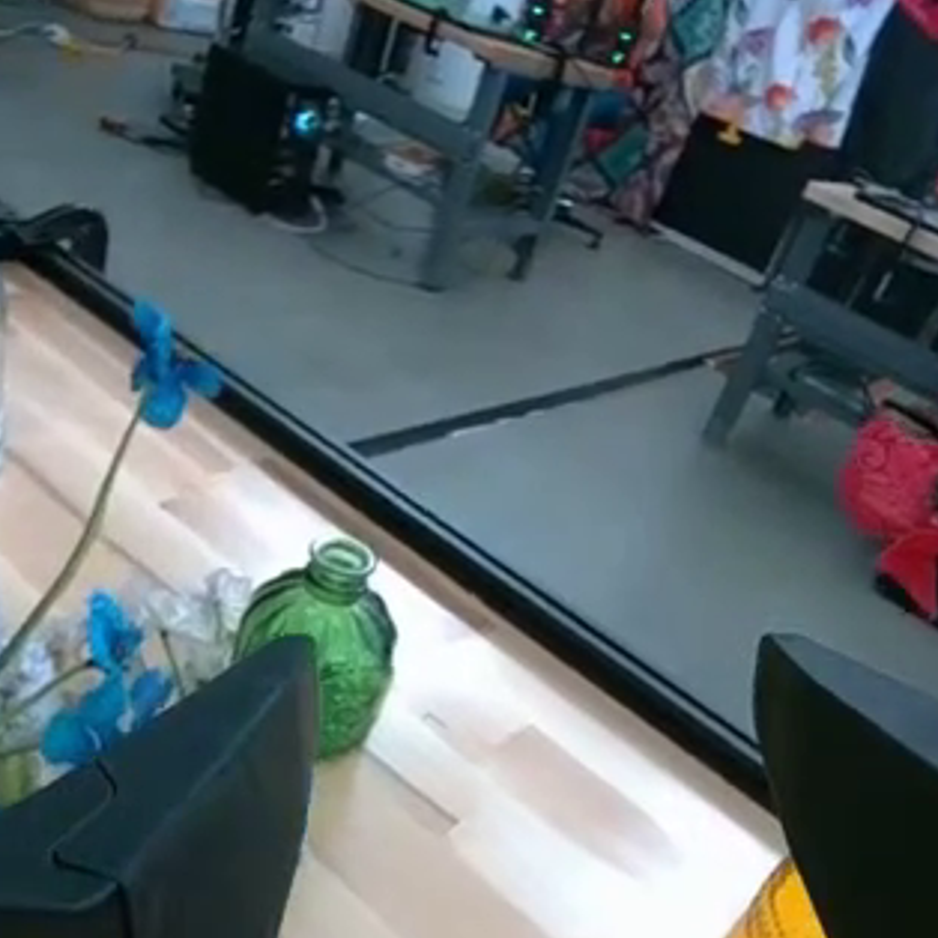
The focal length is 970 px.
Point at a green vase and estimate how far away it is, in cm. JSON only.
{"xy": [318, 601], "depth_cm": 37.7}
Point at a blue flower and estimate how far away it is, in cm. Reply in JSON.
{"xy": [165, 377], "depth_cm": 25.7}
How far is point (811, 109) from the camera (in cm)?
466.8
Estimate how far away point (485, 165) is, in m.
3.40
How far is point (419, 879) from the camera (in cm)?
36.0
